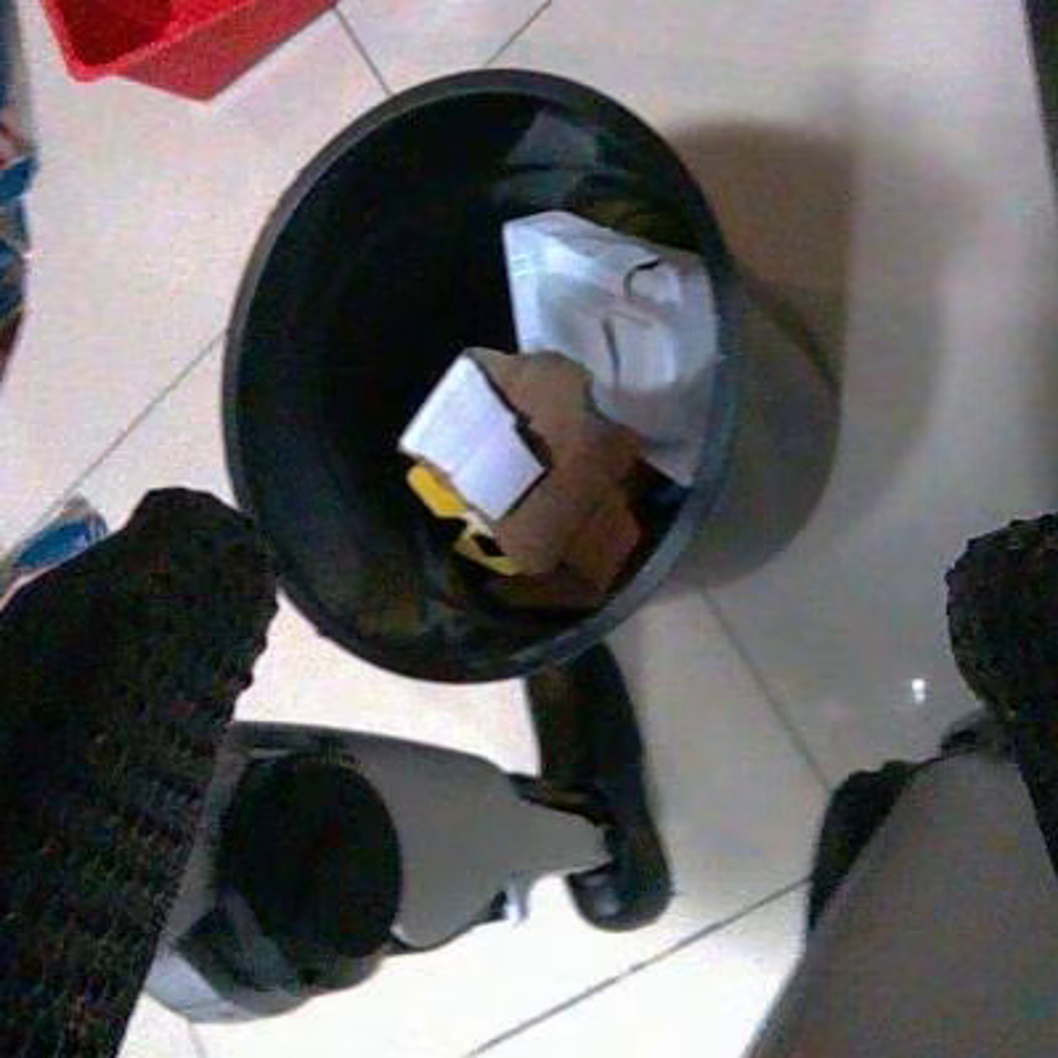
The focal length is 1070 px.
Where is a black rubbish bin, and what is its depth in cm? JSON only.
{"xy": [377, 266], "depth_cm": 55.0}
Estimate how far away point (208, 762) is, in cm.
8.9
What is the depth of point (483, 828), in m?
0.490
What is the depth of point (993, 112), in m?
0.578
